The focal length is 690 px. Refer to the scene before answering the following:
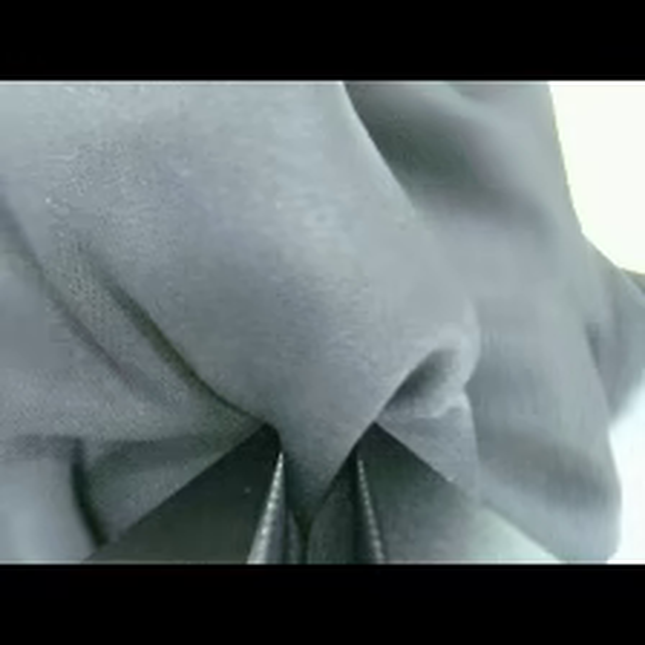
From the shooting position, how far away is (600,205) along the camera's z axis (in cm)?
21.4

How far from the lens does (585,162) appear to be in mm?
211

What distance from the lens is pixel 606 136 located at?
20.8 centimetres

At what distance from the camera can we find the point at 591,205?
0.213m

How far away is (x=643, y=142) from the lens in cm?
20.6

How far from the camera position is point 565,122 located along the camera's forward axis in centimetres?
20.8

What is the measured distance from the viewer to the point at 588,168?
8.32 inches

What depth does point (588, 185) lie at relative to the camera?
0.213 m

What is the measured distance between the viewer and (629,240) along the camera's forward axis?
0.215 metres

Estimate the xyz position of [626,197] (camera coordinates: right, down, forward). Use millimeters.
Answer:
(100, -42, 212)
